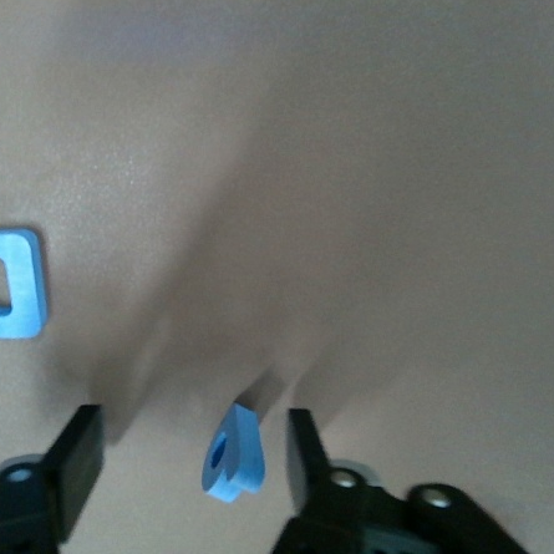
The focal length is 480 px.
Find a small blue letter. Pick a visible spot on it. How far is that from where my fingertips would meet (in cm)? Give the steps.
Where the fingertips would meet: pixel (194, 442), depth ≈ 16.4 cm
Small blue letter: pixel (233, 455), depth ≈ 13.5 cm
Forward = object depth - fingertip depth = 13.5 - 16.4 = -2.9 cm
Right of the fingertips ≈ 1.3 cm
Down from the fingertips ≈ -0.7 cm
Straight-line distance = sqrt(forward^2 + right^2 + down^2) = sqrt((-2.9)^2 + 1.3^2 + (-0.7)^2) = 3.3 cm
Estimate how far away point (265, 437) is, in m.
0.16
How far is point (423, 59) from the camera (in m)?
0.13
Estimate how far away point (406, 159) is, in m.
0.14
